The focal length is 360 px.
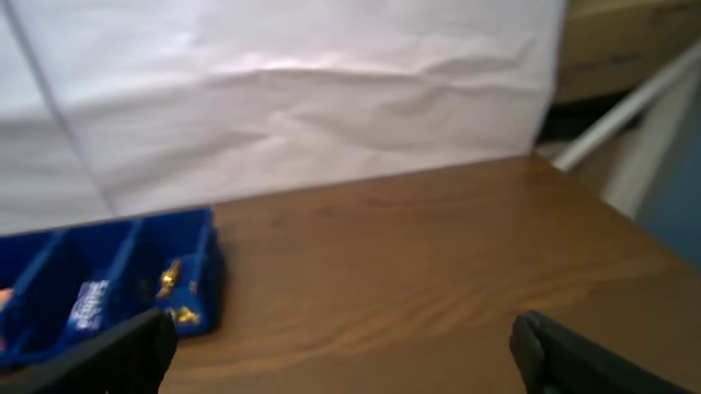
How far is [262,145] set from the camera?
608mm

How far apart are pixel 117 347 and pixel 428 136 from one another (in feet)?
2.137

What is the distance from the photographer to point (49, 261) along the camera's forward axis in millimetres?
435

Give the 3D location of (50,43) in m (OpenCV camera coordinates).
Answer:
(-0.392, -0.208, 0.470)

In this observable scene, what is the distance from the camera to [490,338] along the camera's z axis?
1.326ft

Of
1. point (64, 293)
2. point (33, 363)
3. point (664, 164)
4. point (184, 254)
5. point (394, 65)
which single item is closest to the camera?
point (33, 363)

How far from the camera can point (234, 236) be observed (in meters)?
0.576

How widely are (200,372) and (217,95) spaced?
384 mm

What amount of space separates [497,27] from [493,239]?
1.142 ft

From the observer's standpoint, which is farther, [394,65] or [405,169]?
[405,169]

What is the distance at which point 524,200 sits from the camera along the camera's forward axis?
2.024 ft

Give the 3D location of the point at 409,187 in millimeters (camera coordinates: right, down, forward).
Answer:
(113, -24, 669)

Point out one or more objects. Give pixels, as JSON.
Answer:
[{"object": "tray", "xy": [122, 240]}]

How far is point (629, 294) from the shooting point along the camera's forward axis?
445 mm

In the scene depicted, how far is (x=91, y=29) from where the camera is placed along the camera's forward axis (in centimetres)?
47.1

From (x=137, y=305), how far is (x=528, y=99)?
2.365 ft

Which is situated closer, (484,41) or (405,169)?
(484,41)

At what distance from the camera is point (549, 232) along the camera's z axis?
0.548m
